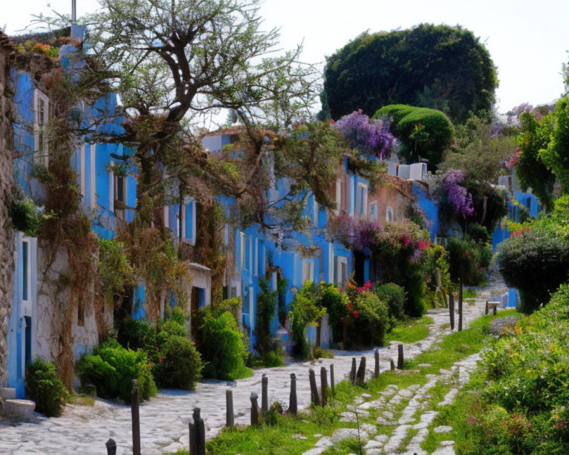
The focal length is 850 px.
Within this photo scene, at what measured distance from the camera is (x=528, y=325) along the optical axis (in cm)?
1931

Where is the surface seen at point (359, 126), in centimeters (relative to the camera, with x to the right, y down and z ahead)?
(363, -487, 4097)

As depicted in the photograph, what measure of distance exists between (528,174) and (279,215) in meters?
7.18

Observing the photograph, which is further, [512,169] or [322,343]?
[512,169]

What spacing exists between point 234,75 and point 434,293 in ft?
70.1

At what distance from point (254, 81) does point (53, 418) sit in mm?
8483

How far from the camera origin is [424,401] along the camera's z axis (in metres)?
18.1

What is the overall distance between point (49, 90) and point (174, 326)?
5853 millimetres

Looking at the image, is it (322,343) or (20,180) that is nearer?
(20,180)

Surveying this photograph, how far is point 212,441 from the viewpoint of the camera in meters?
12.7

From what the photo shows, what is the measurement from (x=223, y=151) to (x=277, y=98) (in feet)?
14.2

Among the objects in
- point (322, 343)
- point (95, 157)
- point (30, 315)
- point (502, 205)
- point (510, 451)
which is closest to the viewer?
point (510, 451)

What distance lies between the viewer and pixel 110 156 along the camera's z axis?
59.0 feet

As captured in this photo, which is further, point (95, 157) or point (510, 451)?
point (95, 157)

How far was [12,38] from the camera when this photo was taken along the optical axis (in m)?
17.2

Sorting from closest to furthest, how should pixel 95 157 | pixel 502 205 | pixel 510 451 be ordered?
1. pixel 510 451
2. pixel 95 157
3. pixel 502 205

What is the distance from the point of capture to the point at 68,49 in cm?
1652

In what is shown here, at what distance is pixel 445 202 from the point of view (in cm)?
4294

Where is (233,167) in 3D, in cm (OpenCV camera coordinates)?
(-131, -155, 2192)

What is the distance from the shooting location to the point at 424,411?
1688cm

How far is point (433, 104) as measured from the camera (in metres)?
54.9

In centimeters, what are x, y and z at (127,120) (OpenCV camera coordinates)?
(-342, -232, 1847)

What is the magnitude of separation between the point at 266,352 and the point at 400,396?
6329 millimetres
